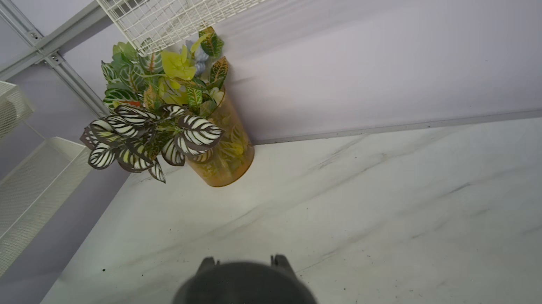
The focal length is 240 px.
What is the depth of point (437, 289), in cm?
26.7
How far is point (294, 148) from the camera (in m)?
0.52
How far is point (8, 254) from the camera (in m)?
0.44
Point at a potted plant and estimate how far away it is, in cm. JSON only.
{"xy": [175, 117], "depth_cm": 34.4}
